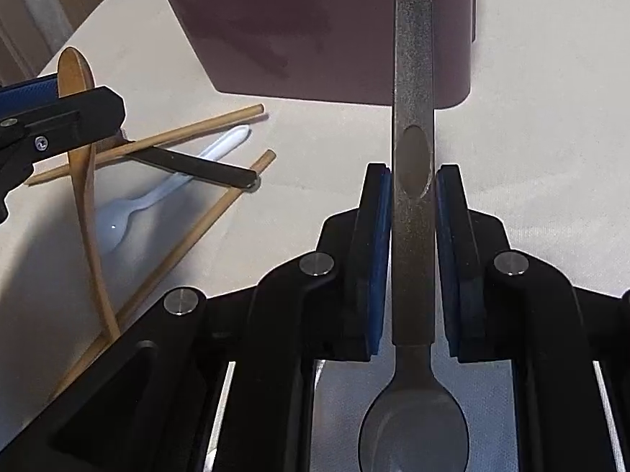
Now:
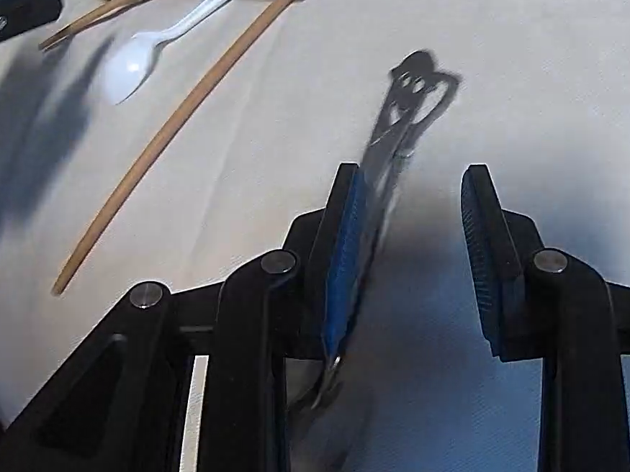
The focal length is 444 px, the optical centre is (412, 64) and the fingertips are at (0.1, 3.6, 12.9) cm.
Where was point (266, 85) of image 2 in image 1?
[223, 269]
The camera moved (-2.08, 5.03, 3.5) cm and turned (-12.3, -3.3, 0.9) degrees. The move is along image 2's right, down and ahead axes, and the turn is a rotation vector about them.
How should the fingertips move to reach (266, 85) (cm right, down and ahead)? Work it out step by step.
Match in image 1: (223, 269)
Lens distortion: too large to triangulate
Depth ≈ 17.4 cm
Right of the camera ≈ -5.9 cm
Down from the camera ≈ 0.9 cm
From the fingertips = (right, down, depth) − fingertips = (-5.9, 0.9, 17.4) − (0.1, 3.6, 12.9) = (-6.0, -2.7, 4.5) cm
Between the fingers? no
